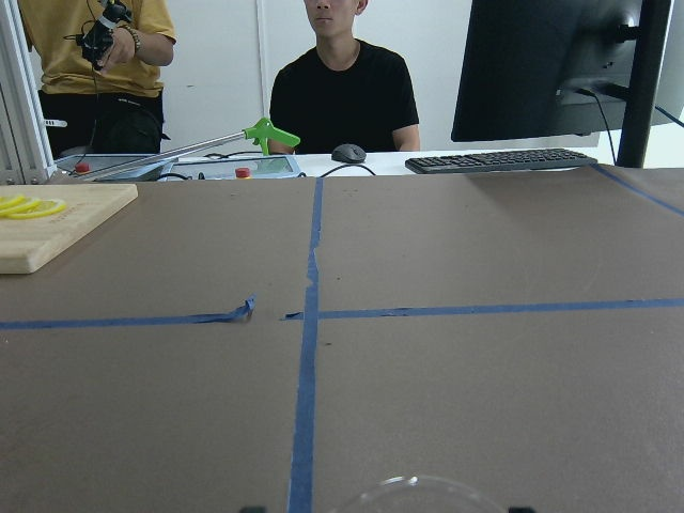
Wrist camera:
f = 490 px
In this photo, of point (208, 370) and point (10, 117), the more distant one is point (10, 117).
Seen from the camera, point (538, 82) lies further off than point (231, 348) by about 45.4 cm.
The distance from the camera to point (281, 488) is 21.1 cm.
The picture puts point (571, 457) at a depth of 22.5 cm.
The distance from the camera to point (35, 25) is 158.6 cm.
